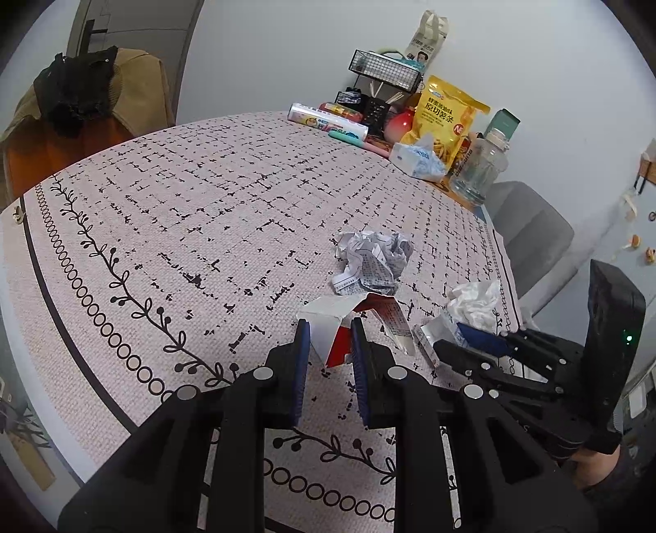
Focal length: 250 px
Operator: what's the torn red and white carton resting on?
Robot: the patterned tablecloth
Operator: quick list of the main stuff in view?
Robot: A round table with a patterned cloth, crumpled paper and wrappers, a torn carton, a yellow bag, a clear bottle, a wire basket, chairs and black grippers.
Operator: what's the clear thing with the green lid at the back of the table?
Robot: a bottle
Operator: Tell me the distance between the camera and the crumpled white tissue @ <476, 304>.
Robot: About 21.7 cm
